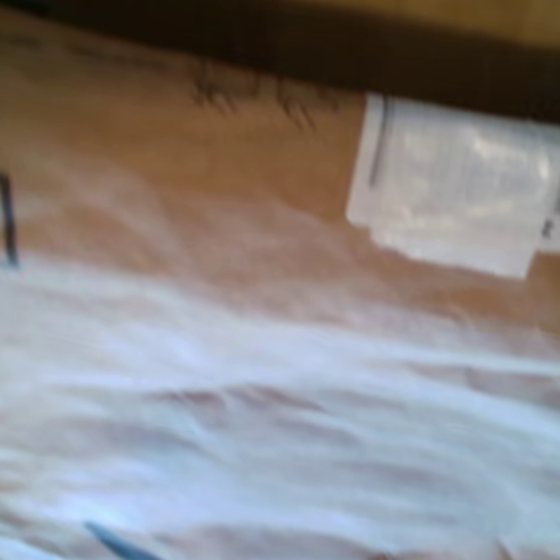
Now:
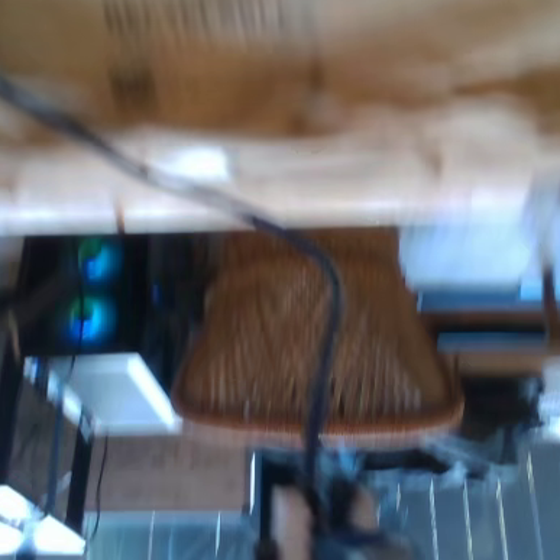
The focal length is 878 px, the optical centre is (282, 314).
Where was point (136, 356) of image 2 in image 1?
out of view
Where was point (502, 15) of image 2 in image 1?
out of view
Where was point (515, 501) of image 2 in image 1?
out of view
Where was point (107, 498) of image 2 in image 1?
out of view
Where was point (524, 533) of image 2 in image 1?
out of view
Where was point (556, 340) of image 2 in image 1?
out of view
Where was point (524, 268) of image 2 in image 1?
out of view
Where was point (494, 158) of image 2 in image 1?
out of view
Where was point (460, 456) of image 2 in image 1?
out of view
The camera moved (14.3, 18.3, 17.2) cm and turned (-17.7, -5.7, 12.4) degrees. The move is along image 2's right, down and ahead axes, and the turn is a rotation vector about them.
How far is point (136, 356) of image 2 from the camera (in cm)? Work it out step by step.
Match in image 1: out of view, so can't triangulate
Estimated depth ≈ 171.7 cm
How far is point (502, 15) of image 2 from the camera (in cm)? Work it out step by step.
Match in image 1: out of view, so can't triangulate
Estimated depth ≈ 43.2 cm
